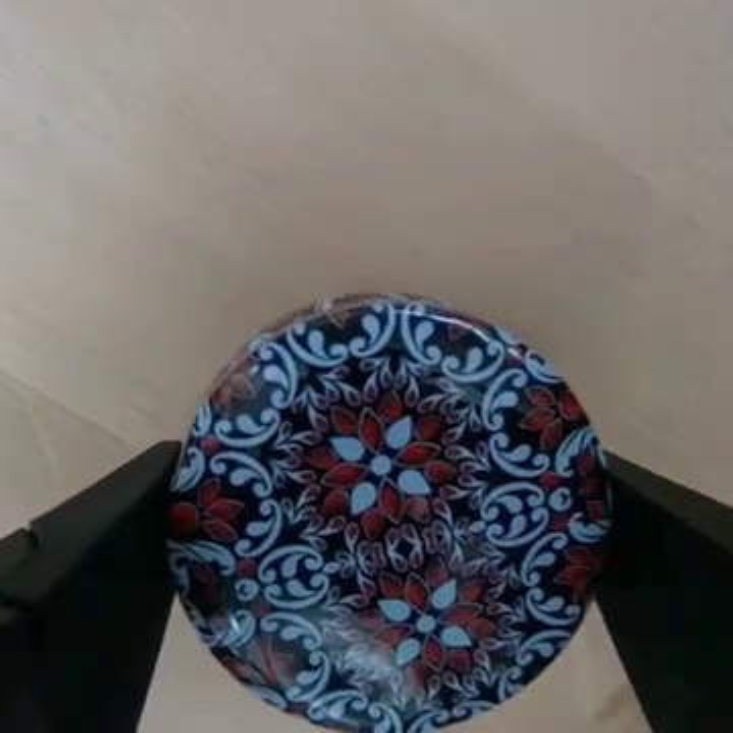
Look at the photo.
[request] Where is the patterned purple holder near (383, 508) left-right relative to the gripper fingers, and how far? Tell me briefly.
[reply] Measured left/right from the fingertips, the patterned purple holder near (383, 508) sits 0.1 inches left.
